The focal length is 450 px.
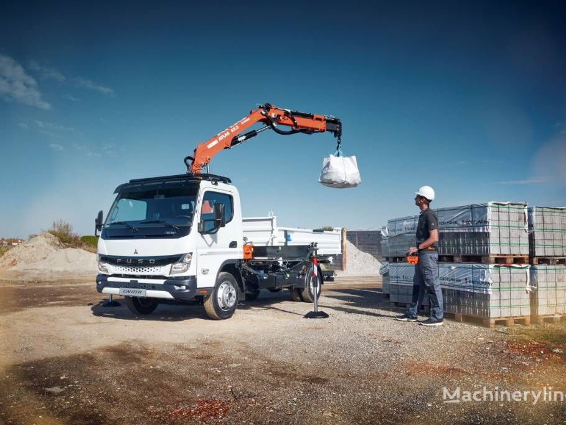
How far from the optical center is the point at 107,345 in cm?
618

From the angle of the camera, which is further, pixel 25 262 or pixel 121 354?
pixel 25 262

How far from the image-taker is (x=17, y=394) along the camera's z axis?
4.18m

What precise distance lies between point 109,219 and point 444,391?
6.40 metres

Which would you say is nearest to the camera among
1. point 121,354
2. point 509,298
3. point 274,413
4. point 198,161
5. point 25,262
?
point 274,413

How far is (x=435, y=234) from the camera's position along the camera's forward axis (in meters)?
7.76

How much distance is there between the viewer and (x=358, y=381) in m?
4.69

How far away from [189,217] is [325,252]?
476 centimetres

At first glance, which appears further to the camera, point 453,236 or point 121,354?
point 453,236

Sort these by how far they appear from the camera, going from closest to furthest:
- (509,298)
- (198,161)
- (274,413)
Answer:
(274,413) → (509,298) → (198,161)

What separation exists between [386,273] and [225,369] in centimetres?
644

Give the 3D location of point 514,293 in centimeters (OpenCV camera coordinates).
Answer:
(407, 142, 801)

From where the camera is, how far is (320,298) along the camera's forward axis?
11.9m

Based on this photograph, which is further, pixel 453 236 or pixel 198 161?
pixel 198 161

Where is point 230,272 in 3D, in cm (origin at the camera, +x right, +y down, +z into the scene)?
(-100, 114, 860)

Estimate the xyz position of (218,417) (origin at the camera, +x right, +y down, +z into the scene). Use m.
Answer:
(-0.53, 1.66, 3.69)

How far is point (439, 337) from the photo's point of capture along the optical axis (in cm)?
681

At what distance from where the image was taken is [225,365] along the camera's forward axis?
17.2ft

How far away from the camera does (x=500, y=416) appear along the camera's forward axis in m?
3.75

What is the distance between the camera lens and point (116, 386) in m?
4.43

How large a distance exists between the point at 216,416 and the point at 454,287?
238 inches

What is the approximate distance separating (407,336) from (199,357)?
3186 mm

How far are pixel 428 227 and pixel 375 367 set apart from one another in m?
3.41
